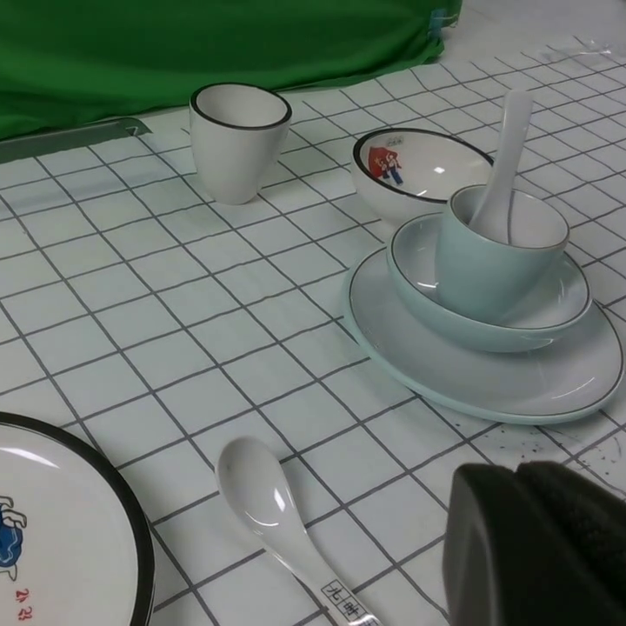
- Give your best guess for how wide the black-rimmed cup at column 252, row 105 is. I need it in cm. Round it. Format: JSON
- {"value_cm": 7}
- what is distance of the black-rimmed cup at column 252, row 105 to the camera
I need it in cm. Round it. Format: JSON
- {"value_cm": 63}
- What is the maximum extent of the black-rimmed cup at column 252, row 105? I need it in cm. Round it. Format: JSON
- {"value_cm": 10}
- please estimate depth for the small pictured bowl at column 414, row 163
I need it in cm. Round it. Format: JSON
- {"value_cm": 65}
